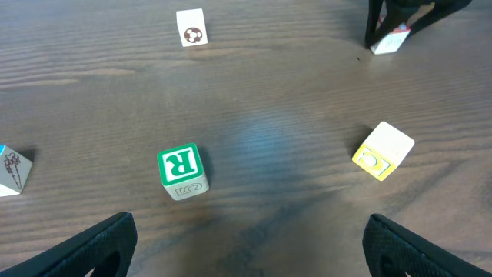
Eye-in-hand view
Check whether the end effector's approach axis comes within 4.7 centimetres of the yellow-sided block near x=377, y=165.
A. Yes
B. No
B
How far does the arm still need to advance before the fingertips are even with the cube near x=16, y=166?
A. 6.3 centimetres
B. 10.1 centimetres
B
how far do the fingers have to go forward to get to the yellow-sided block near x=377, y=165
A. 20.5 centimetres
B. 9.8 centimetres
B
